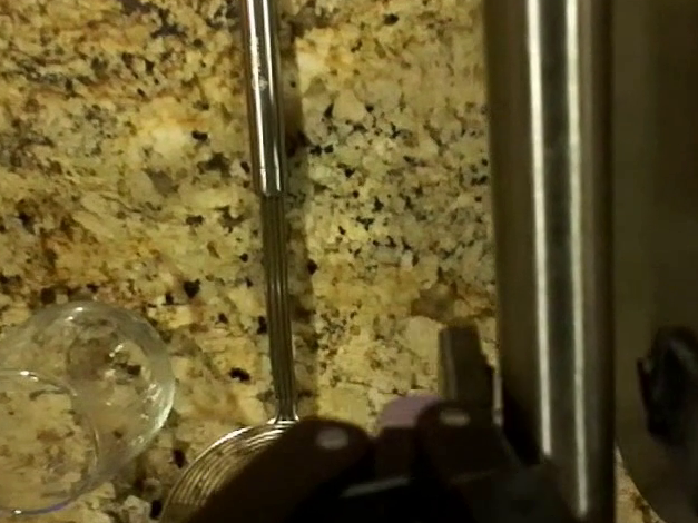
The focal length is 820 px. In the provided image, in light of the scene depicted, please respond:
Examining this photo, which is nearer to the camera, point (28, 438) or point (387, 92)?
point (387, 92)

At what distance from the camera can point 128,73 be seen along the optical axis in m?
0.429

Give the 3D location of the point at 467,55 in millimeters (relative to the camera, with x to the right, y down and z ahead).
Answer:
(59, -102, 407)

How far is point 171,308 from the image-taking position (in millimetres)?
454

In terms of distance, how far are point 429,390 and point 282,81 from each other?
0.586 feet

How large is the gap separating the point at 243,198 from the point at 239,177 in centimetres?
1.1

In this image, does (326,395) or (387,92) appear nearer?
(387,92)

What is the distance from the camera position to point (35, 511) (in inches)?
18.91

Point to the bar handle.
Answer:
(553,191)

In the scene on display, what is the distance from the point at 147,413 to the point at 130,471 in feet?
0.198

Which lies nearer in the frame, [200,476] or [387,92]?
[387,92]

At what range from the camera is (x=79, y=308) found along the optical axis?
0.452 meters

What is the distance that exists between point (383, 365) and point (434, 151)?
11.9cm

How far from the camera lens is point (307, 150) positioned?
426 millimetres

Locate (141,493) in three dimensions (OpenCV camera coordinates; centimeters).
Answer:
(-12.0, 13.6, 48.2)

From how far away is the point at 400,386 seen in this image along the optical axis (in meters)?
0.446

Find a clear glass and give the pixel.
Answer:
(58, 406)

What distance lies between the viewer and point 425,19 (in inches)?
15.96

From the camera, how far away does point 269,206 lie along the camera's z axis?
42.2 centimetres
